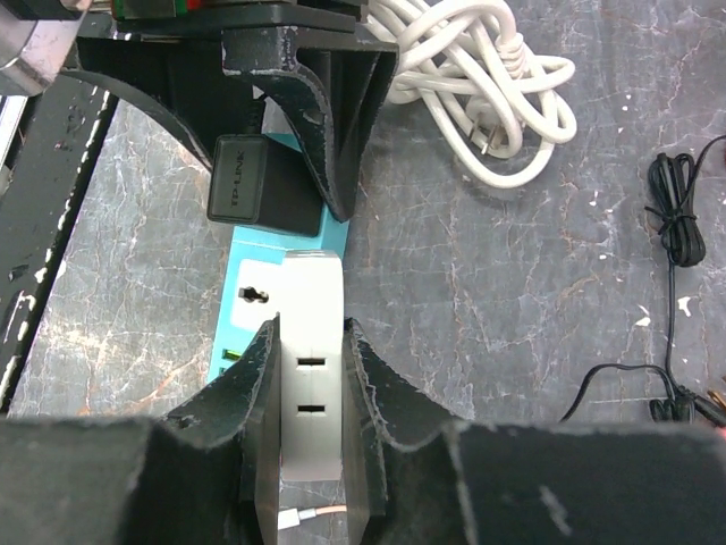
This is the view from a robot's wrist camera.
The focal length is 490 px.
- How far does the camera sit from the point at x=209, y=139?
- Approximately 21.2 cm.
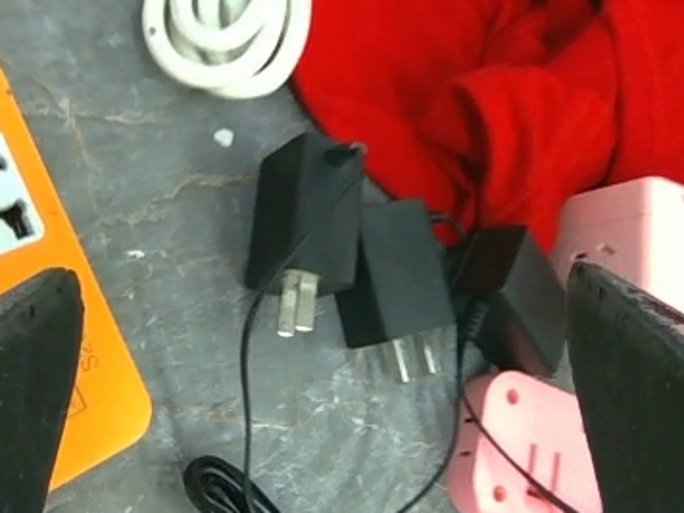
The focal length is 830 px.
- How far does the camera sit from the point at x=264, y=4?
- Approximately 26.1 cm.
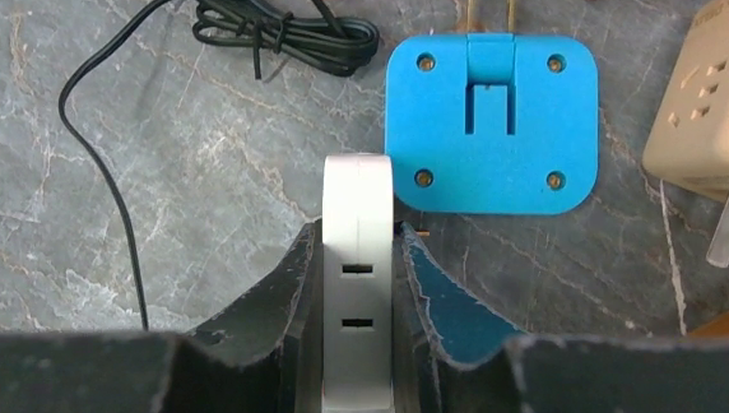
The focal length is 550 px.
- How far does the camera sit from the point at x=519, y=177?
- Approximately 16.6 cm.
